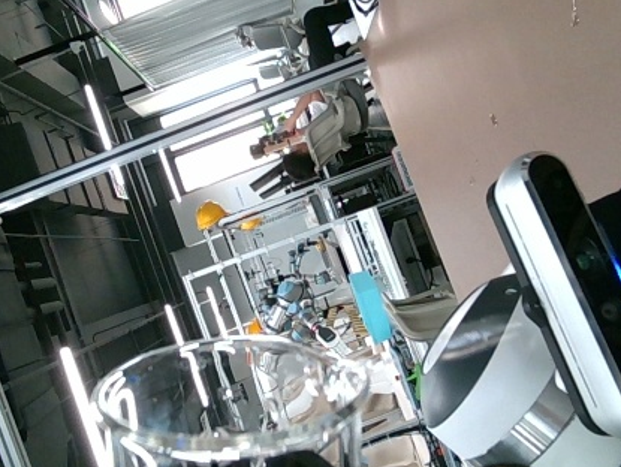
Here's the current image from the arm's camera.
Distance of pixel [593, 139] relative to the cup at pixel [244, 437]? 563 mm
How far away from the viewer does the cup at pixel [244, 437] sit? 102 mm
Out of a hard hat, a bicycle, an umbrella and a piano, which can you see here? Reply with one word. Hat
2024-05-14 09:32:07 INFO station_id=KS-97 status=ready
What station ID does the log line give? The station ID is KS-97.
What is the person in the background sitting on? A chair
Is the camera more than 600 mm away from pixel [491, 139]? yes
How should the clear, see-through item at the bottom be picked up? Gently, without squeezing hard
